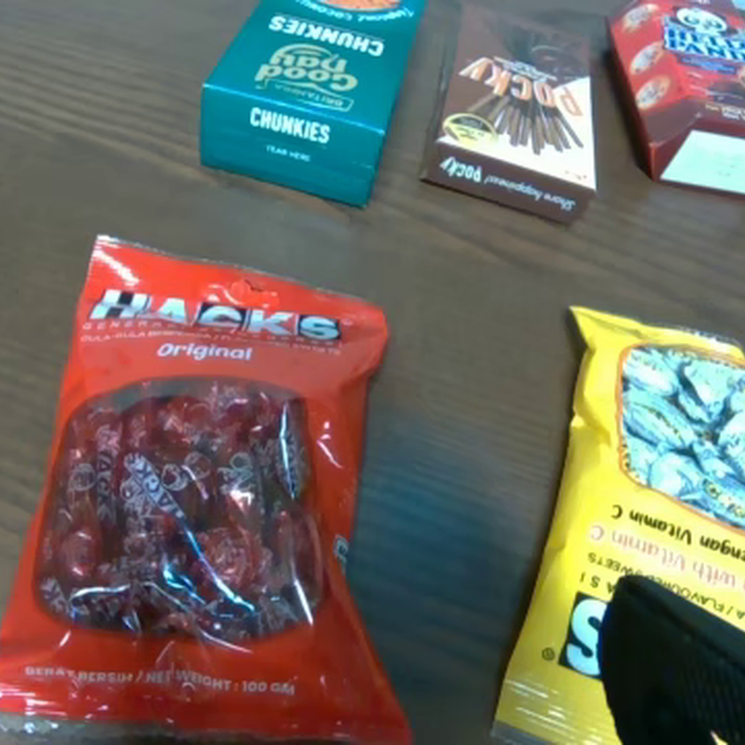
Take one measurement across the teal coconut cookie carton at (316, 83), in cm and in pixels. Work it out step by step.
Actual span ≈ 7.6 cm
Edges: (221, 58), (393, 104)
Apparent span = sqrt((393 - 221)^2 + (104 - 58)^2) = 178 px
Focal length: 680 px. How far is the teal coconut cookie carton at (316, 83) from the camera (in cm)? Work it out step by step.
Depth = focal length * actual span / apparent span = 680 * 7.6 / 178 = 29.0 cm
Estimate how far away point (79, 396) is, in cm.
20.4
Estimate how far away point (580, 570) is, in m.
0.197
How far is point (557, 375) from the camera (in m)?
0.264
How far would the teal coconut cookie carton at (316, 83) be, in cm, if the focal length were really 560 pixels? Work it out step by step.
Depth = focal length * actual span / apparent span = 560 * 7.6 / 178 = 23.9 cm
